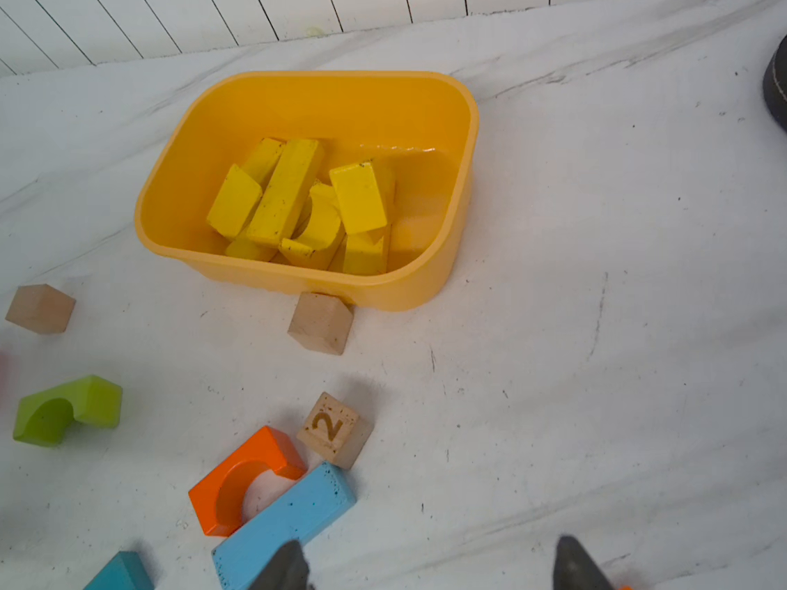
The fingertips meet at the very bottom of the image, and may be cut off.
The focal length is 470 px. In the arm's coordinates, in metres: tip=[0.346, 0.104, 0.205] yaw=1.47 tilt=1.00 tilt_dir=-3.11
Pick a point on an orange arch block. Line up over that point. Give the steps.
Orange arch block: at (265, 451)
Going straight down, the gripper lands at: (496, 581)
Error right in the picture ≈ -0.134 m
Error up in the picture ≈ 0.063 m
Picture right, in the arm's axes = (cos(yaw), sin(yaw)) = (cos(1.47), sin(1.47)) = (0.101, 0.995)
Picture up, in the arm's axes = (-sin(yaw), cos(yaw)) = (-0.995, 0.101)
Move = error right · picture right + error up · picture up = -0.134 · (0.101, 0.995) + 0.063 · (-0.995, 0.101) = (-0.076, -0.127) m
Target = tip + move = (0.346, 0.104) + (-0.076, -0.127) = (0.270, -0.023) m
Distance to move = √((-0.076)² + (-0.127)²) = 0.148 m
Lined up before moving (within 0.02 m)? 0.148 ≥ 0.02, so no
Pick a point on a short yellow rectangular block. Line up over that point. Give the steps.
Short yellow rectangular block: at (274, 219)
Going straight down, the gripper lands at: (496, 581)
Error right in the picture ≈ -0.151 m
Error up in the picture ≈ 0.222 m
Picture right, in the arm's axes = (cos(yaw), sin(yaw)) = (cos(1.47), sin(1.47)) = (0.101, 0.995)
Picture up, in the arm's axes = (-sin(yaw), cos(yaw)) = (-0.995, 0.101)
Move = error right · picture right + error up · picture up = -0.151 · (0.101, 0.995) + 0.222 · (-0.995, 0.101) = (-0.236, -0.128) m
Target = tip + move = (0.346, 0.104) + (-0.236, -0.128) = (0.110, -0.024) m
Distance to move = √((-0.236)² + (-0.128)²) = 0.268 m
Lined up before moving (within 0.02 m)? 0.268 ≥ 0.02, so no
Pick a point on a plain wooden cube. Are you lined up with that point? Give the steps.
Plain wooden cube: at (321, 321)
Going straight down, the gripper lands at: (496, 581)
Error right in the picture ≈ -0.106 m
Error up in the picture ≈ 0.141 m
Picture right, in the arm's axes = (cos(yaw), sin(yaw)) = (cos(1.47), sin(1.47)) = (0.101, 0.995)
Picture up, in the arm's axes = (-sin(yaw), cos(yaw)) = (-0.995, 0.101)
Move = error right · picture right + error up · picture up = -0.106 · (0.101, 0.995) + 0.141 · (-0.995, 0.101) = (-0.151, -0.091) m
Target = tip + move = (0.346, 0.104) + (-0.151, -0.091) = (0.195, 0.013) m
Distance to move = √((-0.151)² + (-0.091)²) = 0.176 m
Lined up (within 0.02 m)? 0.176 ≥ 0.02, so no
